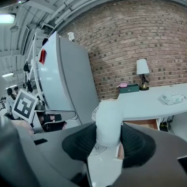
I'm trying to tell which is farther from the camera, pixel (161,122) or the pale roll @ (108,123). I think pixel (161,122).
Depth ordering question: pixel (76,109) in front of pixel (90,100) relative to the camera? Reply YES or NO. YES.
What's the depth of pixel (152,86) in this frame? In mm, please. Pixel (152,86) sits about 633 mm away.
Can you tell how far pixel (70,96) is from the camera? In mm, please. Approximately 591 mm.
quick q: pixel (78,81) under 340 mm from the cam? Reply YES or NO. NO.
